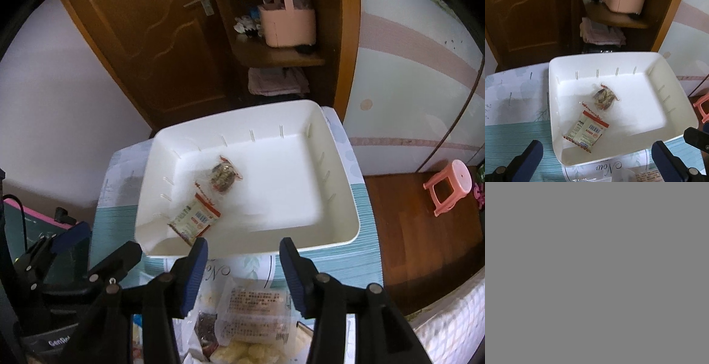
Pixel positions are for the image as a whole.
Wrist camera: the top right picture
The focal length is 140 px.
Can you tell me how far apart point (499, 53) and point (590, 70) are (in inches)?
50.48

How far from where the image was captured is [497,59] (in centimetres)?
114.9

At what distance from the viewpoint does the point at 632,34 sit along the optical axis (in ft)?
2.50

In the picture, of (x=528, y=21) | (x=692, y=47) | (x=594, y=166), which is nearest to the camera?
(x=594, y=166)

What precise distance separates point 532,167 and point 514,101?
321mm

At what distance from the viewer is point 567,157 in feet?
0.86

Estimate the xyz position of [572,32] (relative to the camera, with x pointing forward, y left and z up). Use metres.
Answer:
(1.128, 0.212, 0.527)

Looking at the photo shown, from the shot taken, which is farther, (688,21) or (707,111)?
(707,111)

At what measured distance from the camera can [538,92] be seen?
36.0 cm

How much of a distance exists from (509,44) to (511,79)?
998 mm

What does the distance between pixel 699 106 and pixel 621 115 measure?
1.28 metres

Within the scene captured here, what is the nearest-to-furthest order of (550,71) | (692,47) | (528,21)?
(550,71) < (692,47) < (528,21)

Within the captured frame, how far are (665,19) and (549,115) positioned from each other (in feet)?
1.85

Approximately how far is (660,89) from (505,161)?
46.3 cm

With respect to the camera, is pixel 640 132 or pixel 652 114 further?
pixel 652 114

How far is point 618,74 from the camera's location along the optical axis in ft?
1.33

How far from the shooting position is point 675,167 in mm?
66

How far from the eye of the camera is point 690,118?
0.27 metres

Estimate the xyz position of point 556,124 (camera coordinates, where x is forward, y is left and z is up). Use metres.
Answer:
(0.256, 0.081, -0.066)

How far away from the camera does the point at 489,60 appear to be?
100.6 centimetres

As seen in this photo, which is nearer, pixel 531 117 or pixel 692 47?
pixel 531 117

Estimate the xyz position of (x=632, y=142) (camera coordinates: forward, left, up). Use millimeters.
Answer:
(296, -85, -119)

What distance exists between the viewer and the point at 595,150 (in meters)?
0.28
